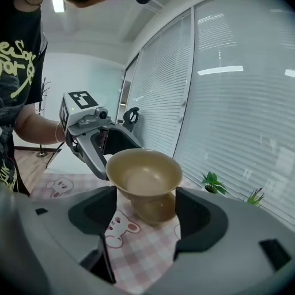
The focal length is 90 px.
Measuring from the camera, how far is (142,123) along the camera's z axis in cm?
85.9

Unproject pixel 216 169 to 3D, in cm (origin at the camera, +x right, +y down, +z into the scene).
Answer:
(30.1, 9.8, 31.7)

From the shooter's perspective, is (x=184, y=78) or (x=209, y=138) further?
(x=184, y=78)

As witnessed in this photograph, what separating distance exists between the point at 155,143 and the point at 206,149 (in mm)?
380

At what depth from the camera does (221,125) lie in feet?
0.995

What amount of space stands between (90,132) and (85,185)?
188mm

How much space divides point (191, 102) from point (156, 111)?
31.1cm

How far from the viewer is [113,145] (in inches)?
8.60

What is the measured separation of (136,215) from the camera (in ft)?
0.598

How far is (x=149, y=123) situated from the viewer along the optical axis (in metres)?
0.760

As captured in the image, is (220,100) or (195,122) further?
(195,122)

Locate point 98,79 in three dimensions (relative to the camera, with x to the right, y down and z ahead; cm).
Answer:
(-113.3, -156.4, 152.7)

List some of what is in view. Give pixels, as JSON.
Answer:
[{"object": "resting bowl", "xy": [157, 210]}]

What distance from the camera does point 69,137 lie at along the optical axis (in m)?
0.130

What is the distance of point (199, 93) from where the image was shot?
0.371 meters

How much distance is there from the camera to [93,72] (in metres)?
1.419

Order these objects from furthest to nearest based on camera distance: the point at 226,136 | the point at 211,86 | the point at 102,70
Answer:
1. the point at 102,70
2. the point at 211,86
3. the point at 226,136

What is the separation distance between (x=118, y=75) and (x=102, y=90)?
21.27 inches
